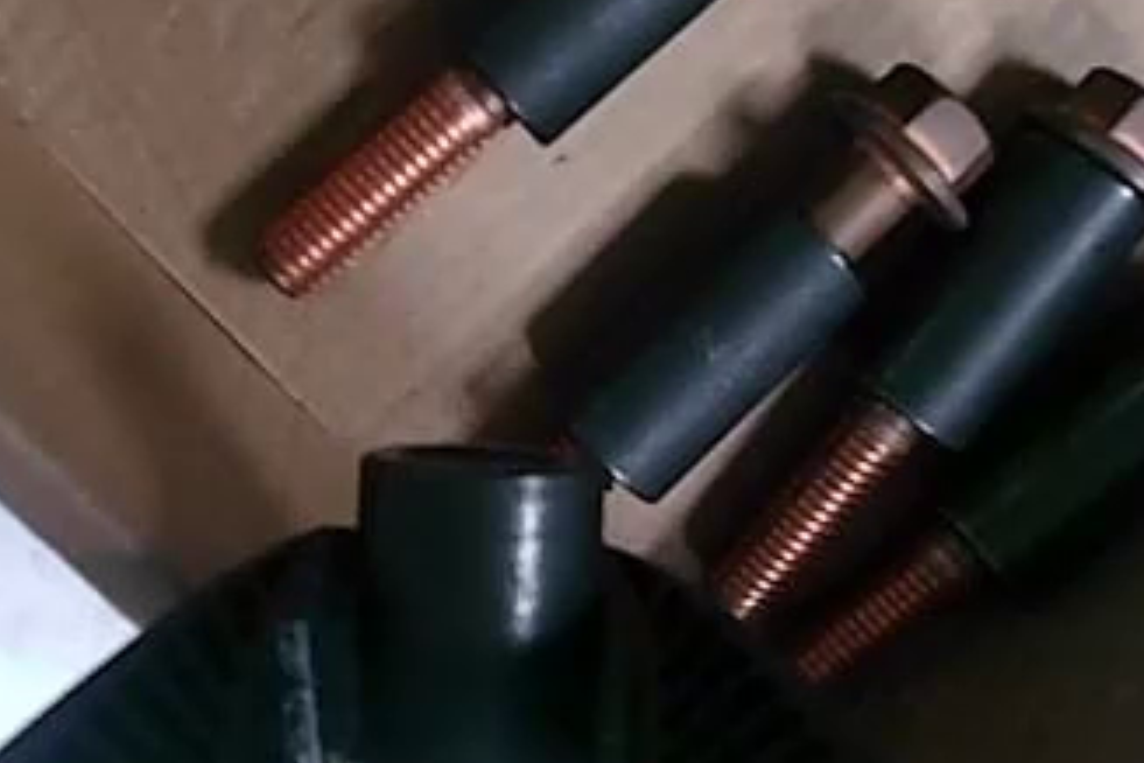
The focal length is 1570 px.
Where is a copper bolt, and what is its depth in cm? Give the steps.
Location: (446, 124)
Endpoints: (270, 278), (487, 90)
Span in pixels = √((487 − 270)² + (278 − 90)²) = 287 px
Actual span ≈ 3.0 cm
Depth = focal length × actual span ÷ span in pixels = 1570 × 3.0 ÷ 287 = 16.4 cm
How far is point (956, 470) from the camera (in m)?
0.18
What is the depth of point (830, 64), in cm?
17.1
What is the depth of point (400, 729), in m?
0.13
